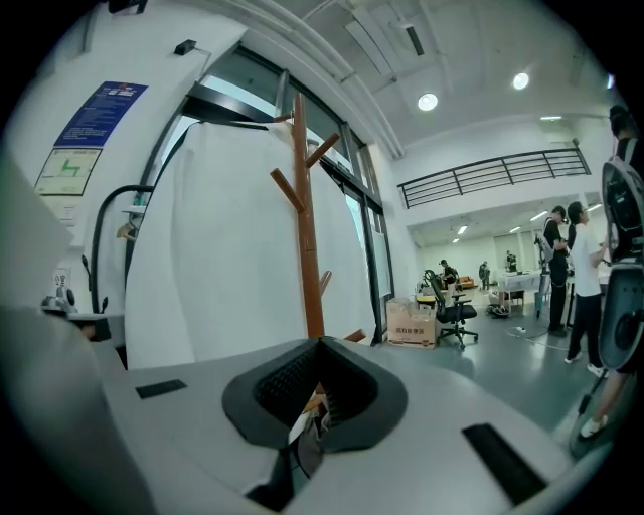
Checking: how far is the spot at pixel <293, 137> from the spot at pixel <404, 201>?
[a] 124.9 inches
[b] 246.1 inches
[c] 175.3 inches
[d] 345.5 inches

c

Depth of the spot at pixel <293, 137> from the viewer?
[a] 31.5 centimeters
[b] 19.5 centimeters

a

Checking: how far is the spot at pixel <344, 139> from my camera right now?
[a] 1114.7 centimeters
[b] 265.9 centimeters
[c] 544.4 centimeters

b

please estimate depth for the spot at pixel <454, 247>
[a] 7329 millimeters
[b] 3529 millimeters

b

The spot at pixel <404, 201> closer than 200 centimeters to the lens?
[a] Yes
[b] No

b

